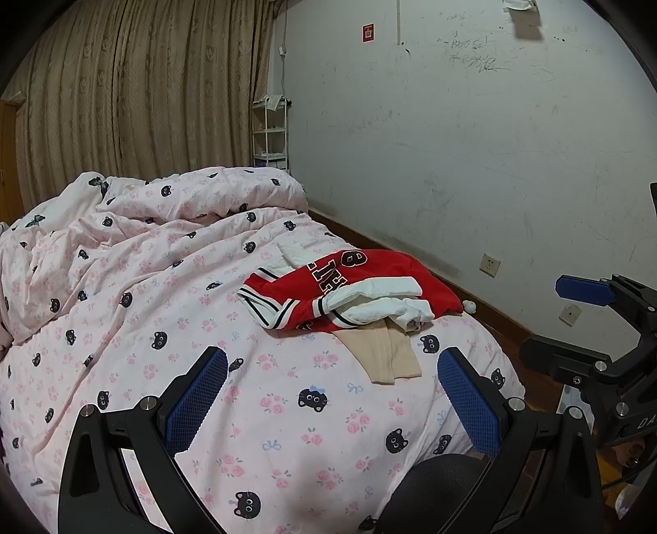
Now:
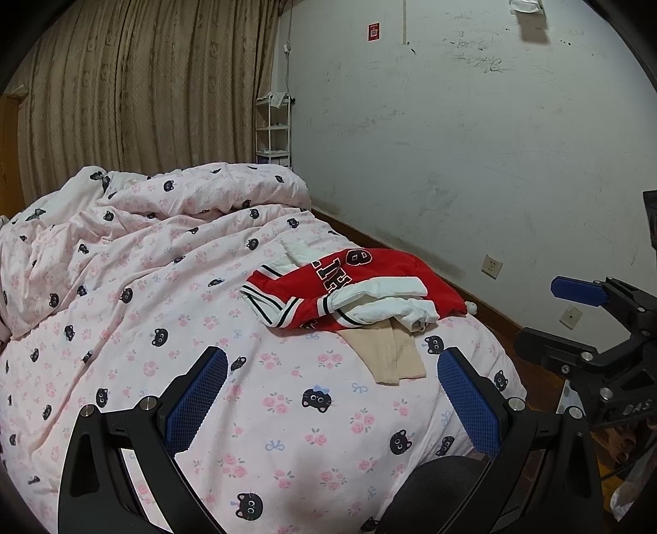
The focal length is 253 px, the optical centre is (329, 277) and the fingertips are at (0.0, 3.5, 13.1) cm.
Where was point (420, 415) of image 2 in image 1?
[416, 415]
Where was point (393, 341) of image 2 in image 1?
[389, 341]
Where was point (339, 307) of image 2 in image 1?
[334, 308]
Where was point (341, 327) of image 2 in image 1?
[337, 328]
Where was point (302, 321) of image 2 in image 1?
[298, 322]
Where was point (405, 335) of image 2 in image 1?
[401, 335]
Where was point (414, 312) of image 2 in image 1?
[408, 312]
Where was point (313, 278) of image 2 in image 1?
[308, 280]
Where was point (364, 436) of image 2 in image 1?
[360, 435]
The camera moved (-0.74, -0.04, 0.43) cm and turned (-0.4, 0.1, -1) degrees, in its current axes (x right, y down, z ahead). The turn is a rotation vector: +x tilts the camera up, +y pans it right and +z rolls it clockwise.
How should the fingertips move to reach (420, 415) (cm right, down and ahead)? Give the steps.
In image 1: (416, 415)
Lens distortion: too large to triangulate
Estimated depth ~ 25.5 cm
Right of the camera ~ 10.8 cm
Down from the camera ~ 16.6 cm
Offset = (right, down, depth) - fingertips = (10.8, 16.6, 25.5) - (0.0, 3.5, 13.1) = (10.8, 13.1, 12.4) cm
Between the fingers? no
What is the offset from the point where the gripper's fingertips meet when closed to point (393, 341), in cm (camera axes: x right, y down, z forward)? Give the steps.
In image 1: (389, 341)
Lens distortion: small
Corrected for the turn = (389, 341) rotated by (0.4, -0.1, 1) degrees = (387, 340)
Shift in x = 387 - 393 = -6 px, too small to triangulate
Estimated depth ~ 31.7 cm
Right of the camera ~ 8.5 cm
Down from the camera ~ 8.4 cm
Offset = (right, down, depth) - fingertips = (8.5, 8.4, 31.7) - (0.0, 3.5, 13.1) = (8.5, 4.9, 18.6) cm
Between the fingers? no
